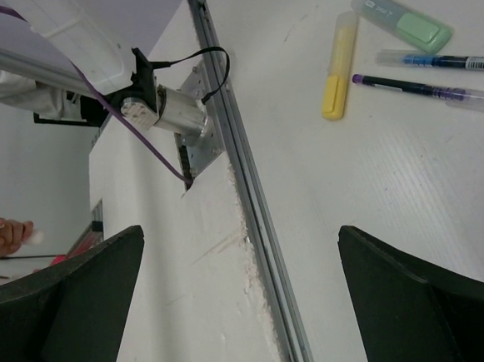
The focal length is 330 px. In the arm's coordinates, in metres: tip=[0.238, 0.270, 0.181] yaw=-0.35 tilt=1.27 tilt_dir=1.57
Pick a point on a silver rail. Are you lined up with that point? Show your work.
Silver rail: at (251, 205)
Where the gripper would land, going straight down: (414, 250)
Offset right in the picture ≈ -0.201 m
Offset up in the picture ≈ 0.072 m
Picture right, in the arm's axes = (cos(yaw), sin(yaw)) = (cos(-0.35), sin(-0.35)) = (0.939, -0.343)
Picture up, in the arm's axes = (-sin(yaw), cos(yaw)) = (0.343, 0.939)
Move = offset right × picture right + offset up × picture up = -0.201 × (0.939, -0.343) + 0.072 × (0.343, 0.939) = (-0.164, 0.137) m
Target = tip + move = (0.238, 0.270) + (-0.164, 0.137) = (0.074, 0.407) m
Length of the move = √((-0.164)² + 0.137²) = 0.214 m
Lined up (within 0.02 m)? 0.214 ≥ 0.02, so no
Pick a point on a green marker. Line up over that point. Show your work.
Green marker: at (402, 19)
Where the gripper would land, going straight down: (414, 250)
Offset right in the picture ≈ 0.028 m, after correcting for the viewing angle (in raw pixels, the point is left of the landing spot)
Offset up in the picture ≈ 0.205 m
Picture right, in the arm's axes = (cos(yaw), sin(yaw)) = (cos(-0.35), sin(-0.35)) = (0.939, -0.343)
Picture up, in the arm's axes = (-sin(yaw), cos(yaw)) = (0.343, 0.939)
Move = offset right × picture right + offset up × picture up = 0.028 × (0.939, -0.343) + 0.205 × (0.343, 0.939) = (0.097, 0.183) m
Target = tip + move = (0.238, 0.270) + (0.097, 0.183) = (0.335, 0.453) m
Length of the move = √(0.097² + 0.183²) = 0.207 m
Lined up to begin with (within 0.02 m)? 0.207 ≥ 0.02, so no
